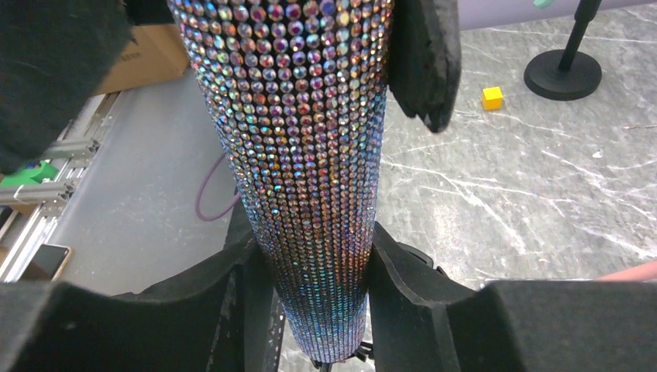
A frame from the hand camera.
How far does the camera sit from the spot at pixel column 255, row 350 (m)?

About 0.104m.

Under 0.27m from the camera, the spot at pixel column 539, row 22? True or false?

False

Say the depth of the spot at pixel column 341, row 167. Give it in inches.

Close to 2.9in.

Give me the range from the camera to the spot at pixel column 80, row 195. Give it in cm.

Roughly 67.7cm from the viewpoint.

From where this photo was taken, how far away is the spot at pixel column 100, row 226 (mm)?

I'd estimate 618mm.

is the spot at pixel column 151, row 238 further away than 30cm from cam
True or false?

True

